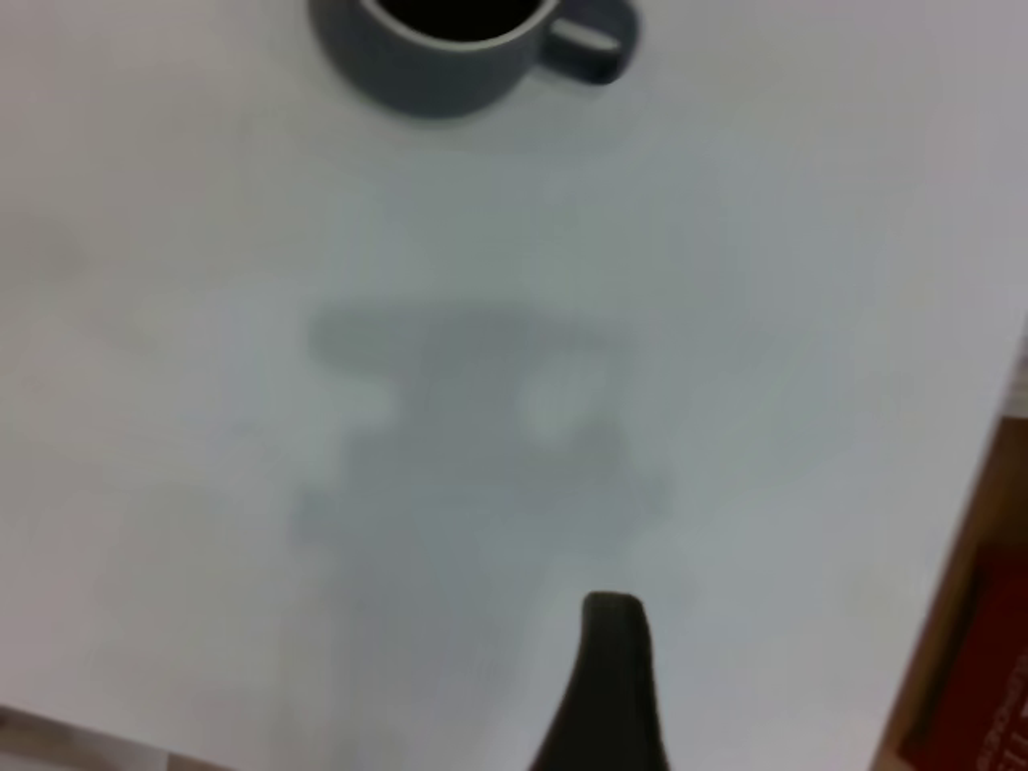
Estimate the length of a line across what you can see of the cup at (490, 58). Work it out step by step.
Actual size ≈ 12.7 cm
Edge pixels: (330, 58), (630, 58)
Size in pixels = 630 − 330 = 300 px
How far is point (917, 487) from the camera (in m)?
0.471
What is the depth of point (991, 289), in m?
0.476
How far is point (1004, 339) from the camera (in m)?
0.479
